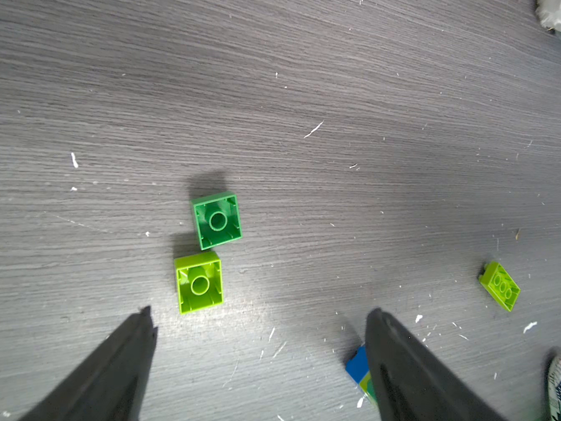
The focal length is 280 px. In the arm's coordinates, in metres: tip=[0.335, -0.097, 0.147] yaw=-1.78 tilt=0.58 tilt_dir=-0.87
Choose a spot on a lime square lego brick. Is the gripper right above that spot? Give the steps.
Lime square lego brick: pixel (198, 270)
Where the gripper would land: (190, 237)
Gap right in the image ≈ 0.003 m
Gap up in the image ≈ -0.019 m
Image right, in the arm's axes = (cos(yaw), sin(yaw)) = (cos(-1.78), sin(-1.78)) = (-0.208, -0.978)
Image up, in the arm's axes = (-sin(yaw), cos(yaw)) = (0.978, -0.208)
Move = gap right × image right + gap up × image up = 0.003 × (-0.208, -0.978) + (-0.019) × (0.978, -0.208) = (-0.019, 0.001) m
New position = tip + move = (0.335, -0.097) + (-0.019, 0.001) = (0.316, -0.096) m
Length of the move = √((-0.019)² + 0.001²) = 0.019 m
Lined up (within 0.02 m)? 0.019 < 0.02, so yes
